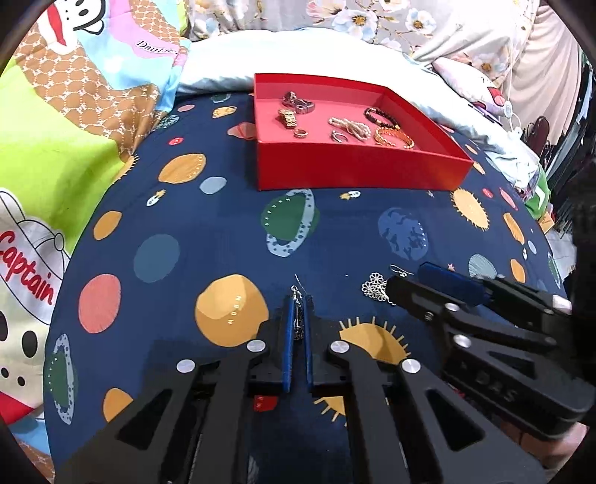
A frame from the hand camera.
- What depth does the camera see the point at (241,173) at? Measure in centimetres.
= 20.5
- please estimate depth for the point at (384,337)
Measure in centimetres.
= 13.4
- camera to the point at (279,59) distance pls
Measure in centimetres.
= 39.4
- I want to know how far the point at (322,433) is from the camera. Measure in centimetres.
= 9.6
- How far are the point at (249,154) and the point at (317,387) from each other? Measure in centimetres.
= 22.1
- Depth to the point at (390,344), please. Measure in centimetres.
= 13.1
